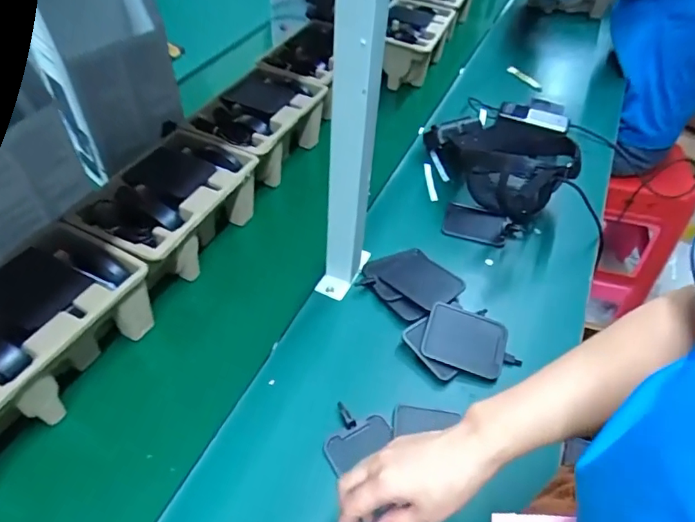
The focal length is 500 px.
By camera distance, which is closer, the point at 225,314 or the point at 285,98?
the point at 225,314

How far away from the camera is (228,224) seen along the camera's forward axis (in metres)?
0.77

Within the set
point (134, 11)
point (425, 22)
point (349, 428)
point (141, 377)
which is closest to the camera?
point (349, 428)

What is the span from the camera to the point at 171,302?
2.147 ft

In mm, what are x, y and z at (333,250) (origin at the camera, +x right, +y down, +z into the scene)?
(-19, -14, 672)

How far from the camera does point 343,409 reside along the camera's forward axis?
1.842 feet

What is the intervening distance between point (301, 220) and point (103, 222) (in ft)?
1.14

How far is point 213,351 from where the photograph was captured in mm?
670

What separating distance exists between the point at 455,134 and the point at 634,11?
24.20 inches

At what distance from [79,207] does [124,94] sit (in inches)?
7.44

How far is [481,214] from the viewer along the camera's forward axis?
80.9 cm

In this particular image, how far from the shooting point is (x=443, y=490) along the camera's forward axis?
1.176ft

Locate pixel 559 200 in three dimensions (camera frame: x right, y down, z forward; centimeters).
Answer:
(34.8, -9.9, 81.3)

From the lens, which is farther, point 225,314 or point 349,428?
point 225,314

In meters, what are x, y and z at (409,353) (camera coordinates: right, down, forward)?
(0.077, 0.115, 0.615)

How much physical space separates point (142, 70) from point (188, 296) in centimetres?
32.1

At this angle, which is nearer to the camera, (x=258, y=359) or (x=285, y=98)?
(x=258, y=359)

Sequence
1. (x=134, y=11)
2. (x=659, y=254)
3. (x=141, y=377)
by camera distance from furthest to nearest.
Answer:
(x=659, y=254)
(x=134, y=11)
(x=141, y=377)

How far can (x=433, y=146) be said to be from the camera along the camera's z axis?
35.31 inches

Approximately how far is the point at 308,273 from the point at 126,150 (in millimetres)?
344

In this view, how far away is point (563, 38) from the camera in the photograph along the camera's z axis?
50.34 inches

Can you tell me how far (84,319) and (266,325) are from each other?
0.956 ft

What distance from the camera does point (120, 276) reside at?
0.56m
